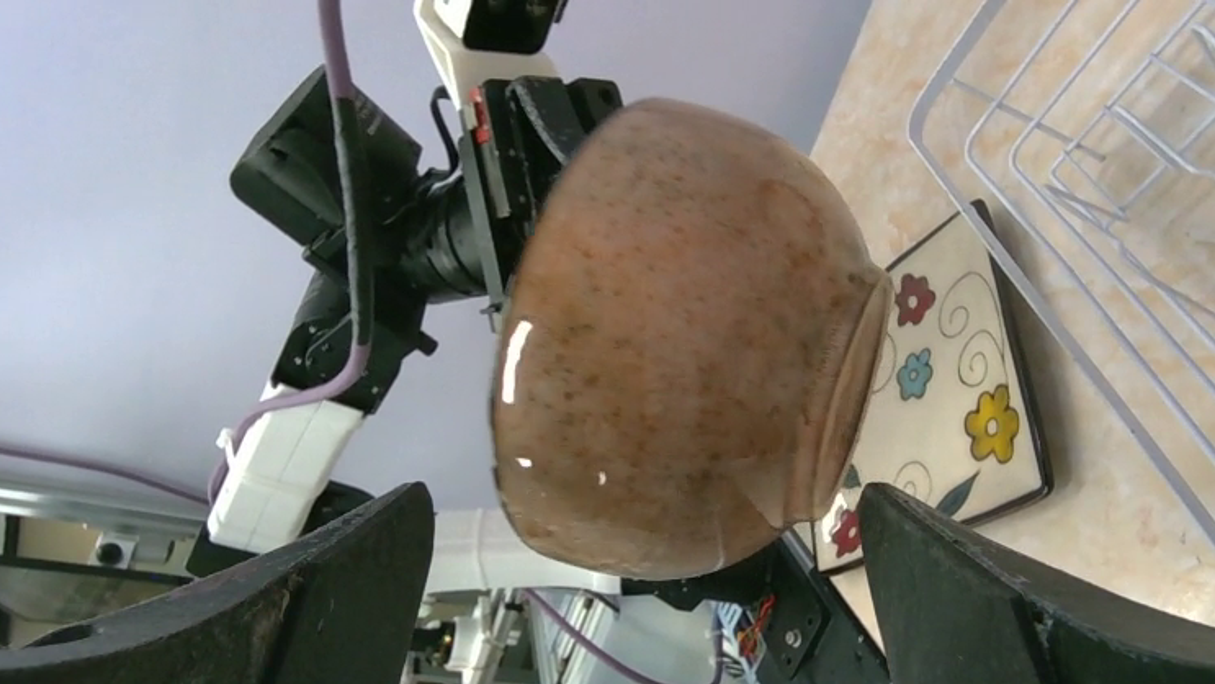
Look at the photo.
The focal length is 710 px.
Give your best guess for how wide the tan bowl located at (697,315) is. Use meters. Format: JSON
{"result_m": 0.08}
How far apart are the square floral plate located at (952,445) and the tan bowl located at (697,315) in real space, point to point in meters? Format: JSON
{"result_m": 0.36}
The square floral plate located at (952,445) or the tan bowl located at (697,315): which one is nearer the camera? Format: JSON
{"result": "tan bowl"}
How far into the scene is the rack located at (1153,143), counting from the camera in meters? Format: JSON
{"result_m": 0.38}
